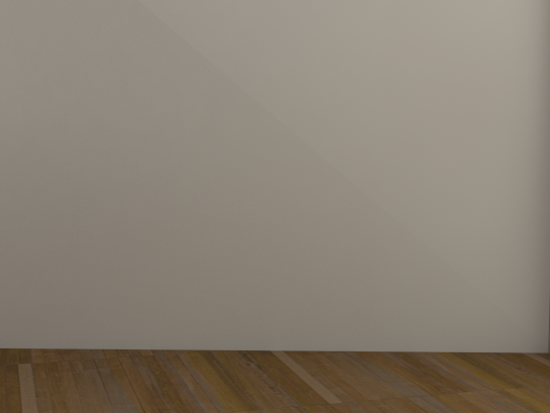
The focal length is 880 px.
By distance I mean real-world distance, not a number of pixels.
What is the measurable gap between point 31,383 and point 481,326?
2202 mm

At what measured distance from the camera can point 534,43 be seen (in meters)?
4.37

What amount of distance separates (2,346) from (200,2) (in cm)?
198

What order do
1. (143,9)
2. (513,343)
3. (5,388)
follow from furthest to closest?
(513,343), (143,9), (5,388)

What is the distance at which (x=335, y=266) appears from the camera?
4.45 m

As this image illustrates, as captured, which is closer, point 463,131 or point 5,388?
point 5,388

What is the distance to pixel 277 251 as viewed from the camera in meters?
4.43

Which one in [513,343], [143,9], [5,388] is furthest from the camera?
[513,343]

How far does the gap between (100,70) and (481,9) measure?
1.91m

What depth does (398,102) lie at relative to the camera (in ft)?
14.3

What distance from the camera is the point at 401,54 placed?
4.35m

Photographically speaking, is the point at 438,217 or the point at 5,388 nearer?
the point at 5,388

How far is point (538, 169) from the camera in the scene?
4.45 meters

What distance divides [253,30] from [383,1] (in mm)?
660

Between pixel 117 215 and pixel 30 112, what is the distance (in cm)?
67

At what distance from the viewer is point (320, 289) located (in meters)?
4.46

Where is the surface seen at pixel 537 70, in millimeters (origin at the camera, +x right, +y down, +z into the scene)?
(1307, -676, 4389)

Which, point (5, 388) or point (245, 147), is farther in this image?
point (245, 147)

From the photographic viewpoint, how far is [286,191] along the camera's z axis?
4394 mm

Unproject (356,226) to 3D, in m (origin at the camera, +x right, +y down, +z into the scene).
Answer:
(0.41, 0.10, 4.43)

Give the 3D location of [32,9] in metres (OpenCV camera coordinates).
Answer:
(-1.19, -0.97, 4.23)

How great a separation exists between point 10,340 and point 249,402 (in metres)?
1.42

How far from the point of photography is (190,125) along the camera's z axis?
4336 mm
